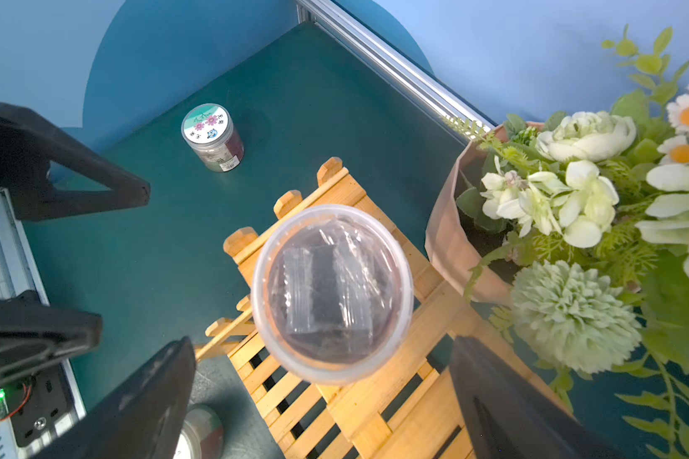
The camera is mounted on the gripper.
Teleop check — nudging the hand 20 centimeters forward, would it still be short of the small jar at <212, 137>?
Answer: Yes.
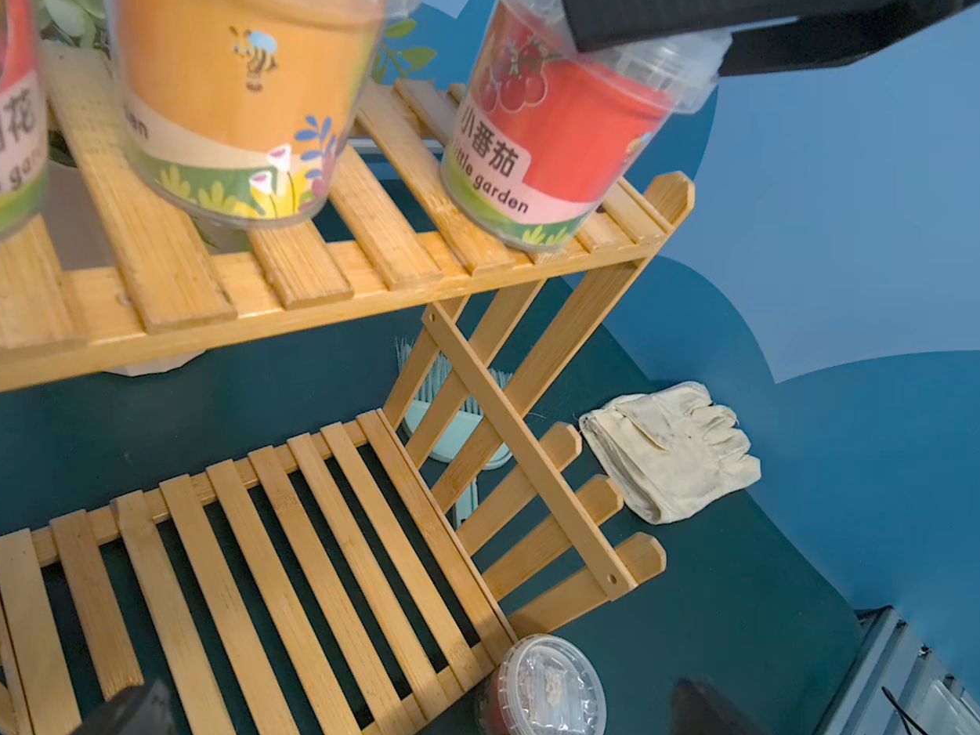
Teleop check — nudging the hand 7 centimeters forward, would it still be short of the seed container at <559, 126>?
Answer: Yes.
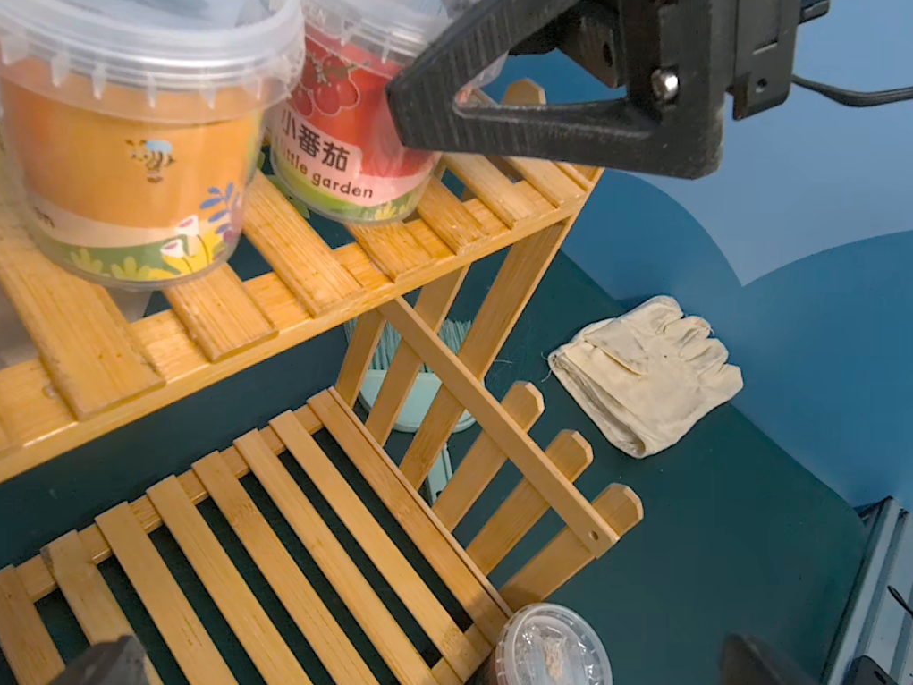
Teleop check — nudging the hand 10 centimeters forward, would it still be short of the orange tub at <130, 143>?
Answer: No.
